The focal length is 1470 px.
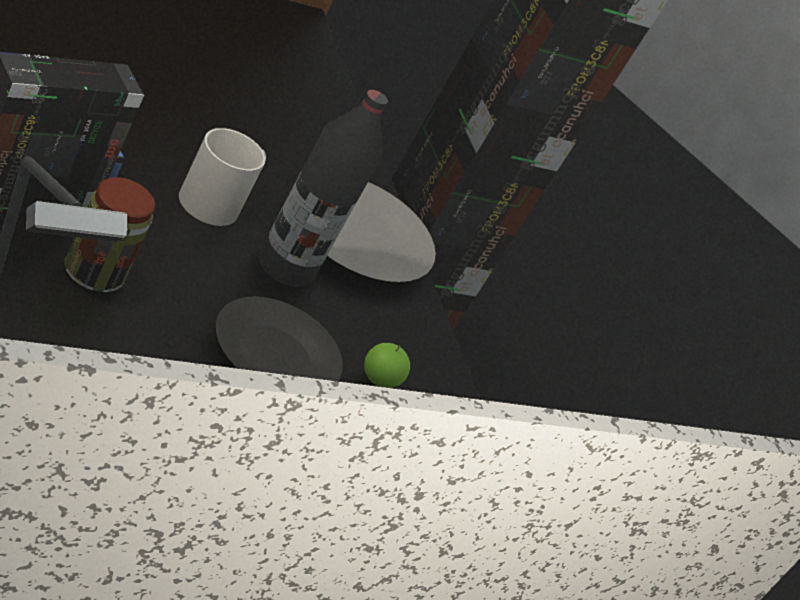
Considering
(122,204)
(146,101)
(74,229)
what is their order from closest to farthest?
1. (74,229)
2. (122,204)
3. (146,101)

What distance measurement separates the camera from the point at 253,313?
78.53 inches

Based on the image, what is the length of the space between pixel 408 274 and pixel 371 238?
9.4 cm

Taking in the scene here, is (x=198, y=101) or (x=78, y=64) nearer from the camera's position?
(x=78, y=64)

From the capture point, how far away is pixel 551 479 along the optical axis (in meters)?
1.32

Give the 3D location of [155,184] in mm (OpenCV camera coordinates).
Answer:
(-353, -167, 2129)

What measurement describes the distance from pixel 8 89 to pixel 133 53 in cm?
58.2

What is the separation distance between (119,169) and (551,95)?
4.344ft

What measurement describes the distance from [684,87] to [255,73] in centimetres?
297.1

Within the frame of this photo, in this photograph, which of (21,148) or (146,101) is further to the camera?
(146,101)

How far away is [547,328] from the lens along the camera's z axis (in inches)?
156.39

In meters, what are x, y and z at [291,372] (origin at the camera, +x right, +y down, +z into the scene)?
(-0.144, 0.096, 1.952)

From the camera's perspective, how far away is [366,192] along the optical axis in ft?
7.66

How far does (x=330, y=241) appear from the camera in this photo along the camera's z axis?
2.06 m

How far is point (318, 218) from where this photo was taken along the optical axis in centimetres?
202.1

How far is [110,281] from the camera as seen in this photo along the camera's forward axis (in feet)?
6.20

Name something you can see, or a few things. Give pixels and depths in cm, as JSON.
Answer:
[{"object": "mug", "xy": [219, 181], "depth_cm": 207.1}, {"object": "jar", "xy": [108, 257], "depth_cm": 186.1}]

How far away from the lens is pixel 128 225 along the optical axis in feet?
6.02
